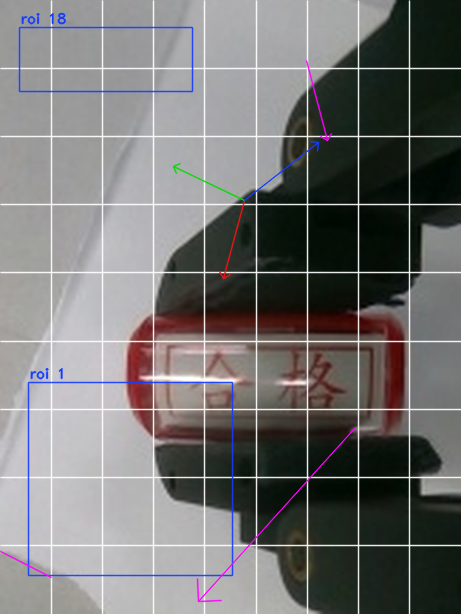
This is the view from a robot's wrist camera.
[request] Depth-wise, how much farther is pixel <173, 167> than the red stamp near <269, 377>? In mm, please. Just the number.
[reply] 54
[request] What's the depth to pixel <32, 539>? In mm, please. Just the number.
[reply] 134
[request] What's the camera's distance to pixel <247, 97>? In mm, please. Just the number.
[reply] 152
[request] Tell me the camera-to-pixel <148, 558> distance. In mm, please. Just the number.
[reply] 130
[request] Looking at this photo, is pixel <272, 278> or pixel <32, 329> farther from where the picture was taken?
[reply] pixel <32, 329>
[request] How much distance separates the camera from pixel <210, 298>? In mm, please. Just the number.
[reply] 99
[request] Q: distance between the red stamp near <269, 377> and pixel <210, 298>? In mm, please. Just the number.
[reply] 16
